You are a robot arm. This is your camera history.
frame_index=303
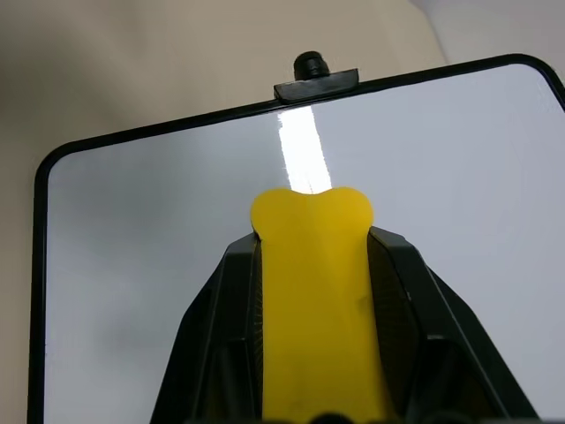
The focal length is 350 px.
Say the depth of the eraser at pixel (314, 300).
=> approximately 0.084 meters
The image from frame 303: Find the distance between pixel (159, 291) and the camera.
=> approximately 0.097 meters
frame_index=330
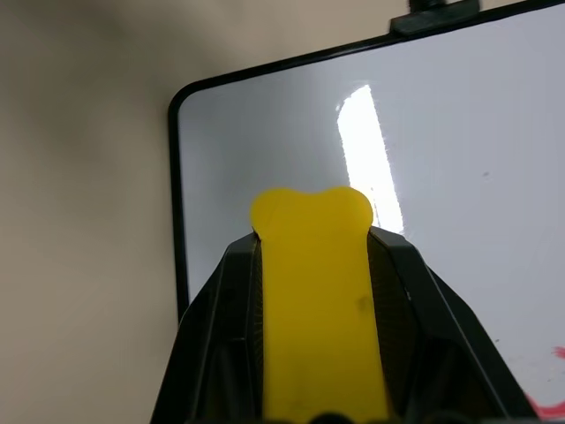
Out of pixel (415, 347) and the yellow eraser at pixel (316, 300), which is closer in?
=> pixel (415, 347)
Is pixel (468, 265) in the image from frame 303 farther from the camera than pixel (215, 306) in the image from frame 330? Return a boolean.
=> true
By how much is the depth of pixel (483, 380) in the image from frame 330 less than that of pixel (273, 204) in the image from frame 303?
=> 0.040 meters
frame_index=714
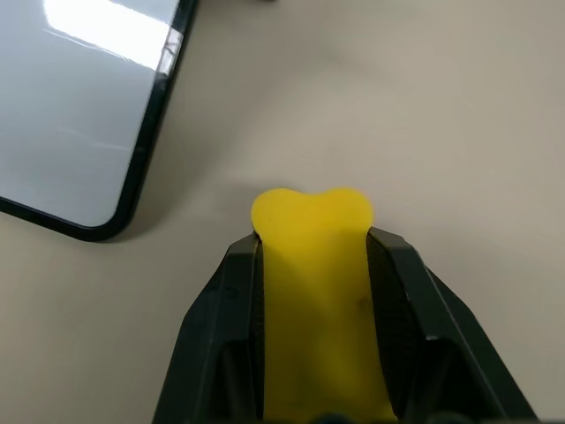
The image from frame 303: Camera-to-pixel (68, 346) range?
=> approximately 0.092 meters
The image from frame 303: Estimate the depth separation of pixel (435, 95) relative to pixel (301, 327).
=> approximately 0.032 meters
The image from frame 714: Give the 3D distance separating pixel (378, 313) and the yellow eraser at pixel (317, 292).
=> approximately 0.015 meters
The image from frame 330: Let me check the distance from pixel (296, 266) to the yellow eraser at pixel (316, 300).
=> approximately 0.010 meters
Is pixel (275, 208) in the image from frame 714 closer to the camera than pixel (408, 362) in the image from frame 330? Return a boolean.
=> false
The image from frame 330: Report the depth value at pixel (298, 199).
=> approximately 0.094 meters
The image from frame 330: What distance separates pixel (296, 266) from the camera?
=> approximately 0.087 meters
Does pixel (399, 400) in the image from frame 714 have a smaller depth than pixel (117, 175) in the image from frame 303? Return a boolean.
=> true
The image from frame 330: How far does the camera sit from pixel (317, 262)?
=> approximately 0.087 meters
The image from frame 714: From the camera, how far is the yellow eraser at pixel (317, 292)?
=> approximately 0.088 meters
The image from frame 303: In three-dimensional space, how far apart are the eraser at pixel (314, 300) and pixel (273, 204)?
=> approximately 0.028 meters
